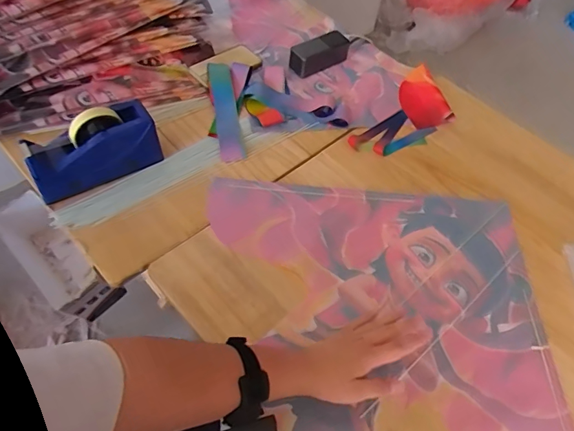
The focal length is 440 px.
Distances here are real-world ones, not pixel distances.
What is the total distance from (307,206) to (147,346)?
391mm

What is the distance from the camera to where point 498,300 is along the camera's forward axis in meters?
0.678

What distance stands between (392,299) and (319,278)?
113 millimetres

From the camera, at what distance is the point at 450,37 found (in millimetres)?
1831

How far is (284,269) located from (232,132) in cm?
30.1

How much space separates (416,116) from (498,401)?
54.9 centimetres

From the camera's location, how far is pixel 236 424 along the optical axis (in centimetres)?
48.1

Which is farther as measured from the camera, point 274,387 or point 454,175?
point 454,175

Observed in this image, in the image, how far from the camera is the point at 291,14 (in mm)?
1063

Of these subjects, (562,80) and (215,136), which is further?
(562,80)

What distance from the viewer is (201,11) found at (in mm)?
962

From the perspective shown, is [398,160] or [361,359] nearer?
[361,359]

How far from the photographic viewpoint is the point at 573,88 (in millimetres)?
1882

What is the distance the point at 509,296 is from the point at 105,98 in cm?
78.4

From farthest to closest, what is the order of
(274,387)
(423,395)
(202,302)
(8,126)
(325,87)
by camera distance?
1. (325,87)
2. (8,126)
3. (202,302)
4. (423,395)
5. (274,387)

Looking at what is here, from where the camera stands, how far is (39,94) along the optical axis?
2.588ft

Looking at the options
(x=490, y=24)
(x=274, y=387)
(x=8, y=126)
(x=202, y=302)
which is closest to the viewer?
(x=274, y=387)

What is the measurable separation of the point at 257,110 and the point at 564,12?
1970 mm

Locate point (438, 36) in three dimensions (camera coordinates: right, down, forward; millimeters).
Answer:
(627, -740, 1826)

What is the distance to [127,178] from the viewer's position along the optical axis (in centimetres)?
75.2

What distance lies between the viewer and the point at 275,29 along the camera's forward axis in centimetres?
104.3

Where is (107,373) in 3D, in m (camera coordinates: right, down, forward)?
(-0.147, 0.129, 0.360)

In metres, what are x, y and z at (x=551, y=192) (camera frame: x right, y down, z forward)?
(0.503, -0.044, 0.838)
